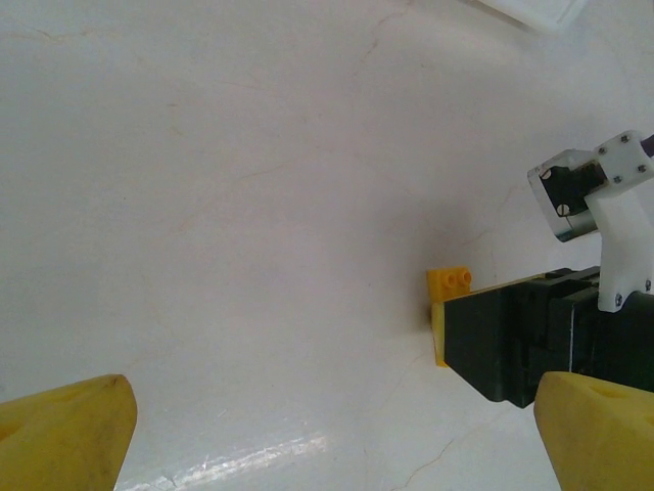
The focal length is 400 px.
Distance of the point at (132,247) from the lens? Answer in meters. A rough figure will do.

Approx. 0.17 meters

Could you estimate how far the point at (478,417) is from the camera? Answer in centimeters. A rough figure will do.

Approx. 28 centimeters

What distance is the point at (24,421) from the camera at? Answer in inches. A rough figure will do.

Approx. 3 inches

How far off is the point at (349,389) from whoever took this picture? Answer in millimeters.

Approx. 224 millimeters

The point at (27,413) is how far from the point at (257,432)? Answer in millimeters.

Approx. 135 millimeters

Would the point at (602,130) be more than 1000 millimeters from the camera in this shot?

No

